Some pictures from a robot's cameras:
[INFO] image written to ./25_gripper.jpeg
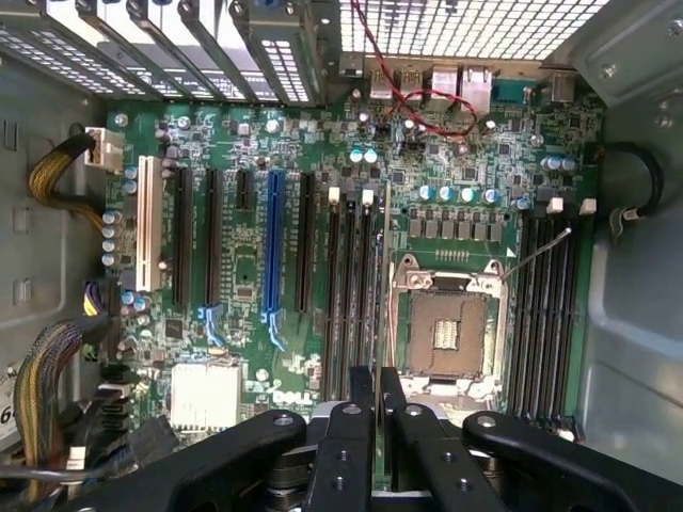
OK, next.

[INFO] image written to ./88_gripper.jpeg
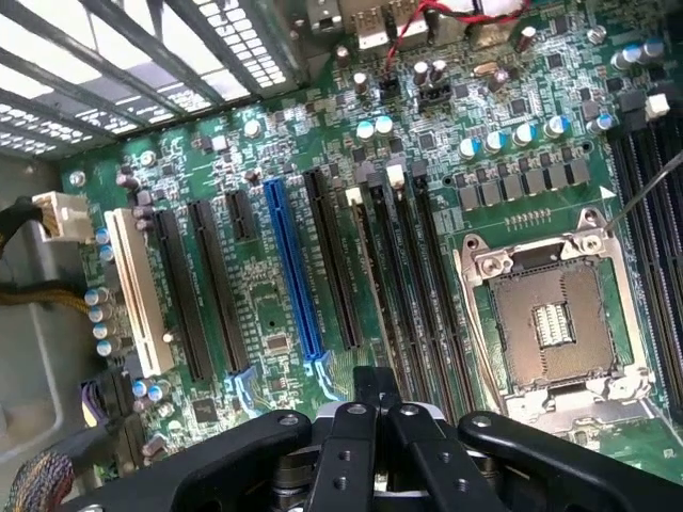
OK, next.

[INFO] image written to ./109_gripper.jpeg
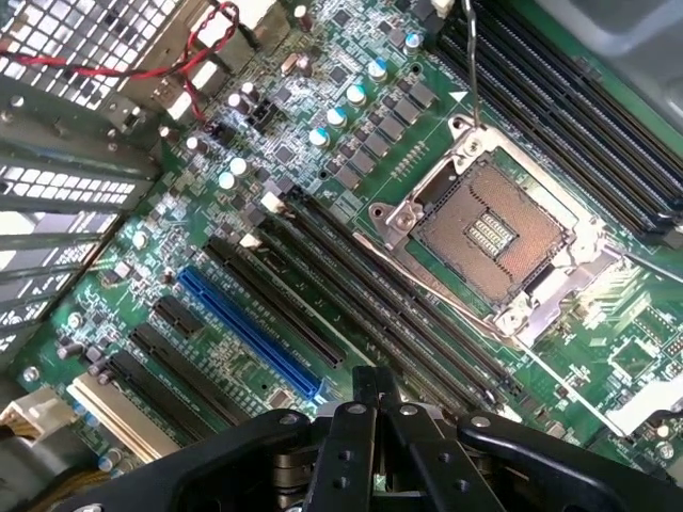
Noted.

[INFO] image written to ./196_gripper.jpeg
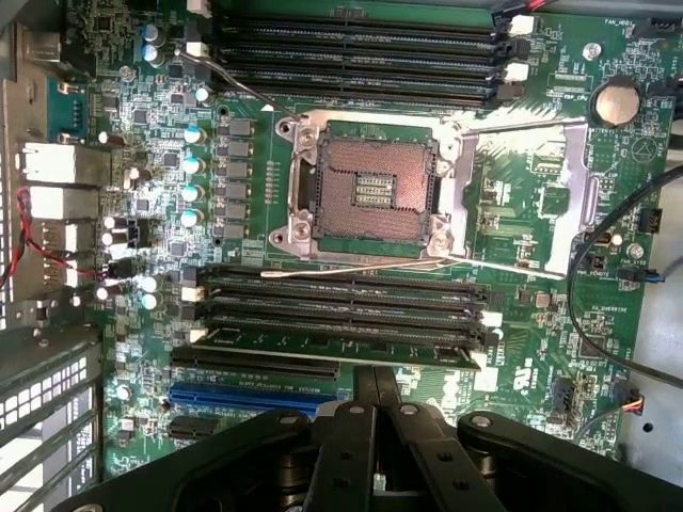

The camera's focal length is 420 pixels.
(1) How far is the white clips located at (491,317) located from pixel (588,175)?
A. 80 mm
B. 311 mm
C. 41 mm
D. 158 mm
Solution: A. 80 mm
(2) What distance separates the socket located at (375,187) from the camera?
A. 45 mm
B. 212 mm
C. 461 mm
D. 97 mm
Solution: B. 212 mm
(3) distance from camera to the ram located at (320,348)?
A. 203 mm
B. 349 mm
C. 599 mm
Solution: A. 203 mm
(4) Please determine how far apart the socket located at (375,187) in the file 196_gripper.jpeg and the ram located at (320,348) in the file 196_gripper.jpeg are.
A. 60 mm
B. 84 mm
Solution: B. 84 mm
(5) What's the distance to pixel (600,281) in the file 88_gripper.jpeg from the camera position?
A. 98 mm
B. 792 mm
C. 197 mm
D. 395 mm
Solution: C. 197 mm
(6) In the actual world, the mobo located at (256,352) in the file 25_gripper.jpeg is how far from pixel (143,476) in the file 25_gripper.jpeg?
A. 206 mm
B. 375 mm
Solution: A. 206 mm
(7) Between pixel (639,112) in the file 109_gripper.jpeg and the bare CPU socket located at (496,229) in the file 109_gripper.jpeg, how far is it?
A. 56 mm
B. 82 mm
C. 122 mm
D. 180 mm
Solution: B. 82 mm
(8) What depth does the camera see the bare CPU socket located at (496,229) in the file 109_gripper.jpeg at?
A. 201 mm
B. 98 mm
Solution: A. 201 mm
